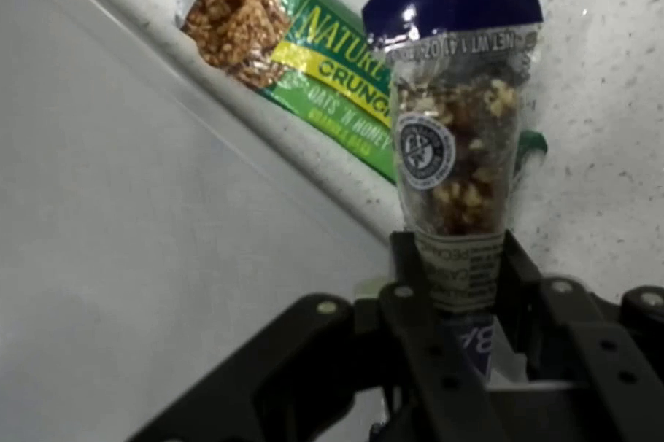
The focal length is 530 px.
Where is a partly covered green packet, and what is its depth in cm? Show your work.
Location: (274, 31)
Opposite edges: (279, 104), (342, 5)
Span in pixels = sqrt((342 - 279)**2 + (104 - 5)**2) = 117 px
Real span ~ 3.8 cm
Distance from the camera = focal length * real span / span in pixels = 530 * 3.8 / 117 = 17.2 cm
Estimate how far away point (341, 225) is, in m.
0.206
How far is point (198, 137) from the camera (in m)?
0.214
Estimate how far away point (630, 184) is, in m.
0.201
